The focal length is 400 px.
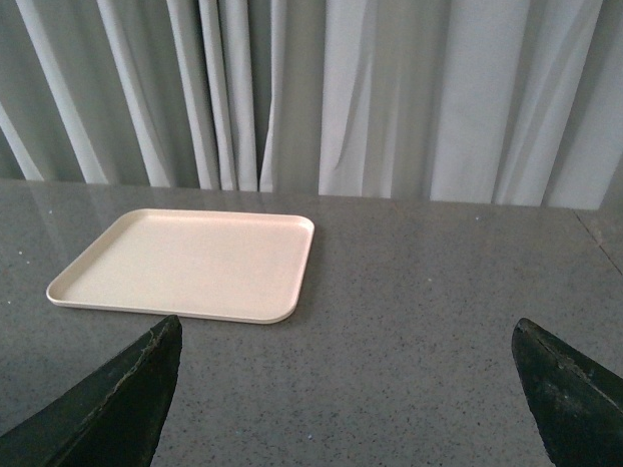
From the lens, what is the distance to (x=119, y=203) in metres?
0.697

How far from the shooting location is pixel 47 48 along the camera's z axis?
0.637 m

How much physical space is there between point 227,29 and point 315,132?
0.201m

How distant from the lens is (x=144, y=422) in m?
0.081

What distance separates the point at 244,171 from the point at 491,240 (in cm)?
42.1

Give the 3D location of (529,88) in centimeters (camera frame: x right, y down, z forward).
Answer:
(30.1, -20.0, 54.6)

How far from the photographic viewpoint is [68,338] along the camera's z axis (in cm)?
42.6

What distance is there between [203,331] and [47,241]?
339 mm

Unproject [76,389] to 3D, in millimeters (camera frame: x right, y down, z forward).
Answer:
(-42, 28, 71)

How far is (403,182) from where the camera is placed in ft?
2.241

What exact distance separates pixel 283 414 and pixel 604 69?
0.588 meters

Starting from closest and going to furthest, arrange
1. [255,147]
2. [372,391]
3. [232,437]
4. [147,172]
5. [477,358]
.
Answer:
[232,437], [372,391], [477,358], [255,147], [147,172]

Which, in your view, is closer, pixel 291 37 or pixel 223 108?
pixel 291 37

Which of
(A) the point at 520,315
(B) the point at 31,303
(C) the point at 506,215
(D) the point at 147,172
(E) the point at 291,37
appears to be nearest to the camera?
(A) the point at 520,315

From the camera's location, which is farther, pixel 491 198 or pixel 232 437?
pixel 491 198

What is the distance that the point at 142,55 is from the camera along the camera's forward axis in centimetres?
63.9

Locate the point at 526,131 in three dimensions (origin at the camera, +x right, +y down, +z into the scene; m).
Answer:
(0.311, -0.147, 0.573)

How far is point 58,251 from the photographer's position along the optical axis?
0.572 metres

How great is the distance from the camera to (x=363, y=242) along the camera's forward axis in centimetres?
57.7

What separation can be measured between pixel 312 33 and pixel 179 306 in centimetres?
42.0

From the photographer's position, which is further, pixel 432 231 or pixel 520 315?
pixel 432 231

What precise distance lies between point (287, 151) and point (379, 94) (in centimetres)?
18.5

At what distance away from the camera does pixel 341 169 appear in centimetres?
66.9
